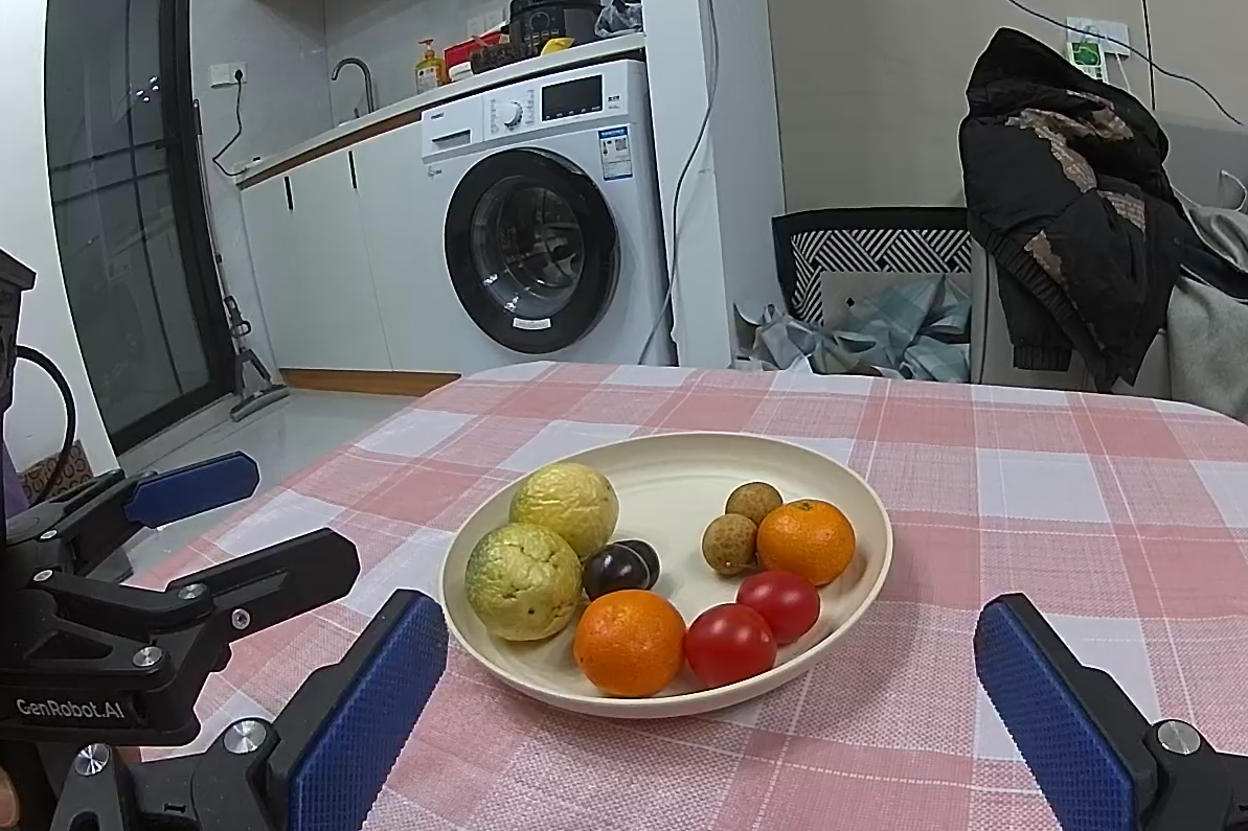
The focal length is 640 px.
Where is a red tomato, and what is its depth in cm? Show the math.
Location: (730, 646)
Edge pixels: (686, 657), (769, 629)
Span in the image = sqrt((769 - 686)**2 + (657 - 629)**2) = 88 px
Physical span ~ 2.9 cm
Distance = focal length * physical span / span in the image = 640 * 2.9 / 88 = 21.1 cm
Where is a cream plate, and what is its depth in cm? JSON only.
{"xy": [672, 481], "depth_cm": 35.1}
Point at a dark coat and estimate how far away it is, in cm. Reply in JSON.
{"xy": [1079, 216], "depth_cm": 74.2}
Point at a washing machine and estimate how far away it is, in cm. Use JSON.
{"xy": [538, 169], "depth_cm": 125.2}
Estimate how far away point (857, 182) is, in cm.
160.7
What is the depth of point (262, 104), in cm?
178.5
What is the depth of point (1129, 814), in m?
0.052
